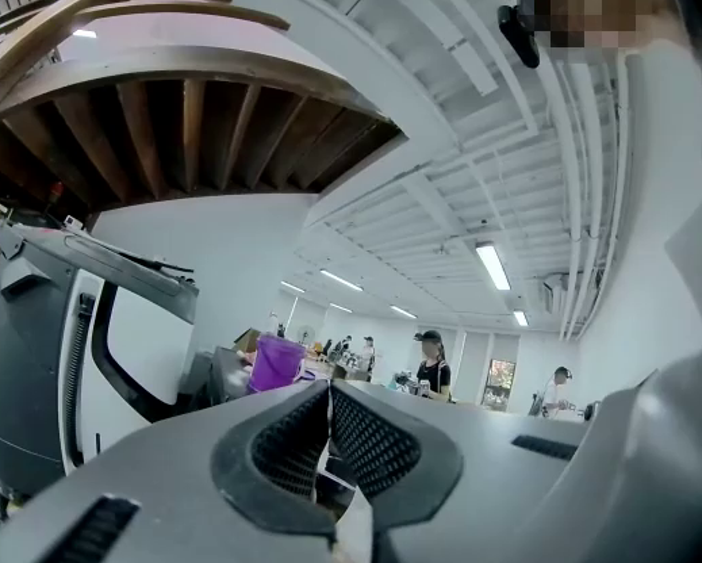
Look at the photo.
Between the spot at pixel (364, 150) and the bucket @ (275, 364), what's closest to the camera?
bucket @ (275, 364)
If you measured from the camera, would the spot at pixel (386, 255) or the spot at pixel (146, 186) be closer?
spot at pixel (146, 186)
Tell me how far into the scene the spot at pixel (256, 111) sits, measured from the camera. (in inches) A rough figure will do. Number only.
36
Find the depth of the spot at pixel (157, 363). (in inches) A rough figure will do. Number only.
16
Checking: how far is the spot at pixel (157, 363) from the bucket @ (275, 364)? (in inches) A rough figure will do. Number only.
14
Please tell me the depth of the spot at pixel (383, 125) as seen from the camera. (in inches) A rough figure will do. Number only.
51
